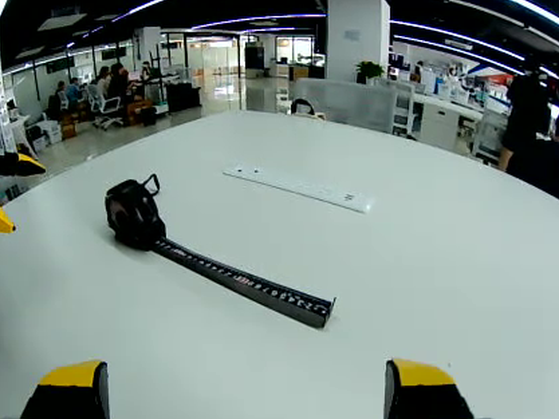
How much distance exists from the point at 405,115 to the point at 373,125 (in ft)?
6.853

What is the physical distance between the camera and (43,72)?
12.501 ft

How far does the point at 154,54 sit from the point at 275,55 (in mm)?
2539

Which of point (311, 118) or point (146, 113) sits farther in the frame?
point (146, 113)

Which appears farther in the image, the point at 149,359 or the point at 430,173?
the point at 430,173

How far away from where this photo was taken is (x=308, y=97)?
3.726 feet

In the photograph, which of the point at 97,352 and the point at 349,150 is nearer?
the point at 97,352

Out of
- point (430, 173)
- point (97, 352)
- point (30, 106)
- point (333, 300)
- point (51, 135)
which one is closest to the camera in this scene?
point (97, 352)

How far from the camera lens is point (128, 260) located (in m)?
0.332

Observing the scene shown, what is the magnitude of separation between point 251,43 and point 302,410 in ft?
20.896

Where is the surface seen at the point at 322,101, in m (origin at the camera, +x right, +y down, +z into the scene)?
(0.185, -0.452, 1.112)

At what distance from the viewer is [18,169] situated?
23.8 centimetres

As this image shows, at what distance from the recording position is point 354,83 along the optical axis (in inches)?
42.20

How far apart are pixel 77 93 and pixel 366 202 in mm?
5997

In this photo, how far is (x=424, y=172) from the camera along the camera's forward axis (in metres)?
0.650

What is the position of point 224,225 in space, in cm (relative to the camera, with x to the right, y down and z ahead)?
(-8.0, 2.3, 40.9)

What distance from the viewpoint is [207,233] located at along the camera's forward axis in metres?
0.392

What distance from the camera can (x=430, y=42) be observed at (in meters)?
4.948

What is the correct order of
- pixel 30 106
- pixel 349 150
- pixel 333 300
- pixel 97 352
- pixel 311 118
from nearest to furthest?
pixel 97 352 → pixel 333 300 → pixel 349 150 → pixel 311 118 → pixel 30 106

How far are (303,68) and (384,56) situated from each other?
1.686 meters

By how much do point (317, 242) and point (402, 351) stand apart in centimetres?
18.9

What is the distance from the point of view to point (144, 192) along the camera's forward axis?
0.342 m

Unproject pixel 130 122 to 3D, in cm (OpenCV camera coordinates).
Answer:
(-235.0, -145.8, 397.0)
